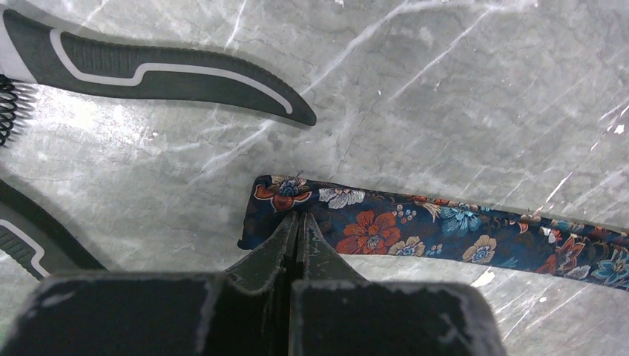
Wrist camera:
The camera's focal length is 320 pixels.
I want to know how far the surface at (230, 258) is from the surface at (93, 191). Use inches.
about 2.6 inches
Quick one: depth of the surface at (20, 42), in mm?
about 92 millimeters
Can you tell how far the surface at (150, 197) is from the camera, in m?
about 0.133 meters
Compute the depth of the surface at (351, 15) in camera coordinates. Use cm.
about 12.5 centimeters
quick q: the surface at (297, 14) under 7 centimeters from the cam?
no
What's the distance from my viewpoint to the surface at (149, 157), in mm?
about 126 millimeters
